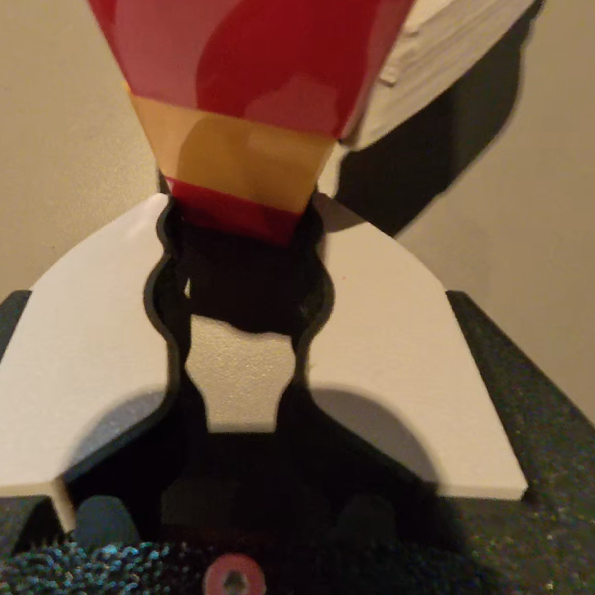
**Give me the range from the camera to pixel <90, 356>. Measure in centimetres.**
7.9 cm, roughly.

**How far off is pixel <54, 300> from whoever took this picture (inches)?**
3.4 in or so.

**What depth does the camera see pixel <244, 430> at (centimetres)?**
It's roughly 13.9 cm from the lens.

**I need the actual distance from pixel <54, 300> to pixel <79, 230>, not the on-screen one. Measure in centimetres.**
Looks like 5.6 cm.

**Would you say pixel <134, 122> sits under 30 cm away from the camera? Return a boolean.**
True

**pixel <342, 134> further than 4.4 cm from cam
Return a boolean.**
True

